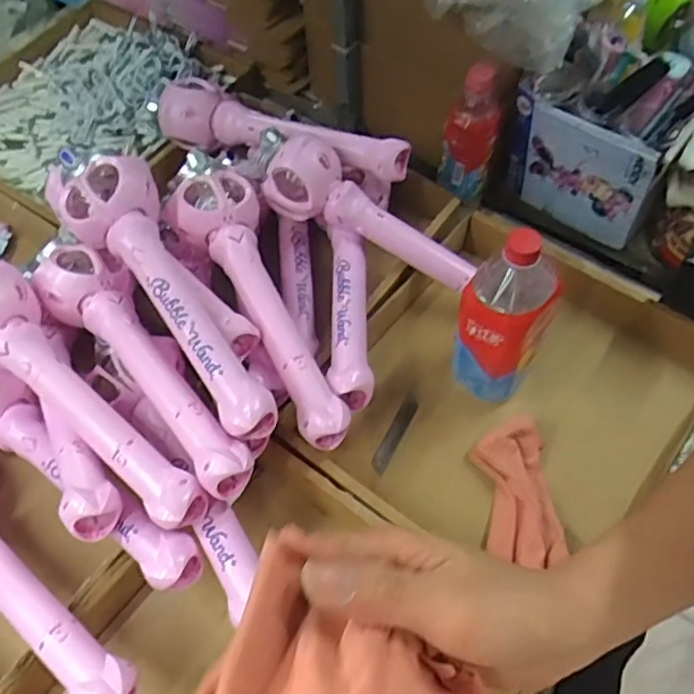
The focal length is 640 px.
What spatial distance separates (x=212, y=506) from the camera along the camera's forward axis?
56.2cm

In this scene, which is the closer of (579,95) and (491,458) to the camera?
(491,458)

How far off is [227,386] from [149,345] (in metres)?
0.123

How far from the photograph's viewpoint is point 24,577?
1.860 feet

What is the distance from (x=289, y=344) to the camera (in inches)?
24.70

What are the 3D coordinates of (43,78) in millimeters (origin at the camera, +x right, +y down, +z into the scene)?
(-471, -416, 1004)

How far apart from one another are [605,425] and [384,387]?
246 mm

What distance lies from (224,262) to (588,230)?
479mm

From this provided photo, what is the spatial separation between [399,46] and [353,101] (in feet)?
0.495

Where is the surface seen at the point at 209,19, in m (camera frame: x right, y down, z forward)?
(-0.204, -0.484, 0.957)

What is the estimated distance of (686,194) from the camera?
0.715m

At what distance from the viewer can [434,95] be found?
0.818m

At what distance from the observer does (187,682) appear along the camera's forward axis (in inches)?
22.53

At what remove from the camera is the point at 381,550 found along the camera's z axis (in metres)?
0.250

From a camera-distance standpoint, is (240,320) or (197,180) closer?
(240,320)

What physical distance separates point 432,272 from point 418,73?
0.830 feet

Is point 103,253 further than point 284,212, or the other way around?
point 284,212

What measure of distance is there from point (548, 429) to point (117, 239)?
0.487 meters

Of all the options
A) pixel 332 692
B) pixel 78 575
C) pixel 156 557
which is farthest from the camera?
pixel 78 575

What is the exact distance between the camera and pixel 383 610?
0.228m

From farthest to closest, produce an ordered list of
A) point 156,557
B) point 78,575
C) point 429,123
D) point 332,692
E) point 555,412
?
point 429,123
point 555,412
point 78,575
point 156,557
point 332,692

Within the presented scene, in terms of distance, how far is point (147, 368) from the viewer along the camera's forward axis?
619mm

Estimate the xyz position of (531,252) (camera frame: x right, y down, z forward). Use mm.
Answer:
(158, -81, 549)
